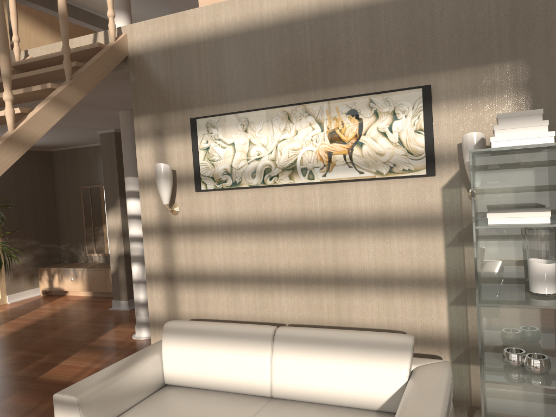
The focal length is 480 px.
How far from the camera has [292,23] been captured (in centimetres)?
288

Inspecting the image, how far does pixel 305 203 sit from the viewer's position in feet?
9.60

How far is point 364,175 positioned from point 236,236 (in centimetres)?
93

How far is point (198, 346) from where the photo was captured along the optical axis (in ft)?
8.98

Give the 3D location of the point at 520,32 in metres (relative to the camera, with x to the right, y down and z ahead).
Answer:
(1.21, -0.88, 2.41)

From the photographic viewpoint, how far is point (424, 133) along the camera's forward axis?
261 cm

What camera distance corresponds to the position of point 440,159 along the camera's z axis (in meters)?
2.60

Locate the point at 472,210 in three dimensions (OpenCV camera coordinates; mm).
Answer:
(796, 10, 1970)

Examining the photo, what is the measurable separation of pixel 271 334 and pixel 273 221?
73 cm

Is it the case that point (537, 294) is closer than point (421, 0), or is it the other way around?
point (537, 294)

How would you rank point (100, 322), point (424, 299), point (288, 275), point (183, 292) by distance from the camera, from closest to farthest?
point (424, 299), point (288, 275), point (183, 292), point (100, 322)

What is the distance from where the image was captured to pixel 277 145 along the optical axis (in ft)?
9.71

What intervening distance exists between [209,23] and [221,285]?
171 cm

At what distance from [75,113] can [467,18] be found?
3.97 metres

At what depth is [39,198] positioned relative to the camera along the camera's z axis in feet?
26.2

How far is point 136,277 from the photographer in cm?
508

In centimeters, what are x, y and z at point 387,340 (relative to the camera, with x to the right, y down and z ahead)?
(53, 65, 235)

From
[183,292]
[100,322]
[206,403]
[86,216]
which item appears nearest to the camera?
[206,403]

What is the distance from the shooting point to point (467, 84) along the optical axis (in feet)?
8.27

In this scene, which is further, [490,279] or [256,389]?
[256,389]

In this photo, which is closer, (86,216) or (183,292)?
(183,292)

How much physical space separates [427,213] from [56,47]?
9.73ft

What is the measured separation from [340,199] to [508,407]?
135 centimetres
